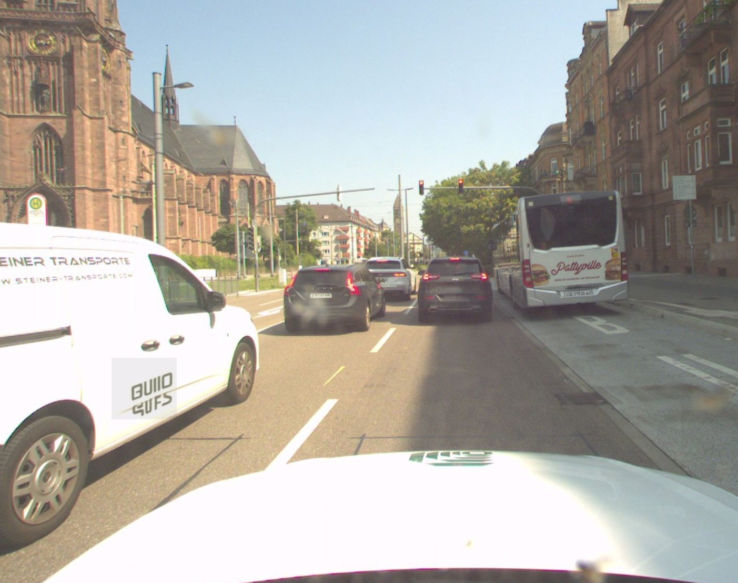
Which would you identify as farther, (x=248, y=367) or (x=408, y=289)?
(x=408, y=289)

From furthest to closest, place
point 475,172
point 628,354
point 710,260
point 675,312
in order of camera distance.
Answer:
point 475,172
point 710,260
point 675,312
point 628,354

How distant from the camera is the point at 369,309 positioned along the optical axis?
11720mm

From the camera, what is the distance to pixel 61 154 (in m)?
68.4

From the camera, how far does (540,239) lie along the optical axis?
11697 millimetres

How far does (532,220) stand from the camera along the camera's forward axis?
38.2 feet

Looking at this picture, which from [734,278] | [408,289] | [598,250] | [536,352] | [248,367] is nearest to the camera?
[248,367]

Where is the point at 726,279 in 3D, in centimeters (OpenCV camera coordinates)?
(1524, -43, 1968)

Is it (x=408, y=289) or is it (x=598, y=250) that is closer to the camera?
(x=598, y=250)

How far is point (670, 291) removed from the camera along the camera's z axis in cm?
1699

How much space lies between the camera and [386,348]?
9.16 m

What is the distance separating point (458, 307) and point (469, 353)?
3.57 metres

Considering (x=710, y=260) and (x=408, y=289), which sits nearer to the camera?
(x=408, y=289)

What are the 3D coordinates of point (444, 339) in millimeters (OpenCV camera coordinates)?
(1544, 927, 9941)

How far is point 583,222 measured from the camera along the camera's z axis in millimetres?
11457

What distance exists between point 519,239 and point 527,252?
1.31 feet

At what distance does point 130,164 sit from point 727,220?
76353mm

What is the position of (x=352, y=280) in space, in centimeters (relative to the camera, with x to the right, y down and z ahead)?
(-26, -24, 1115)

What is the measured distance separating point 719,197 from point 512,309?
530 inches

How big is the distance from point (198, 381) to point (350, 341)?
523 cm

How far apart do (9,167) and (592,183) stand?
223ft

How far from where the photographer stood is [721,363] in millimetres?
6072

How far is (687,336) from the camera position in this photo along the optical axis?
819 centimetres
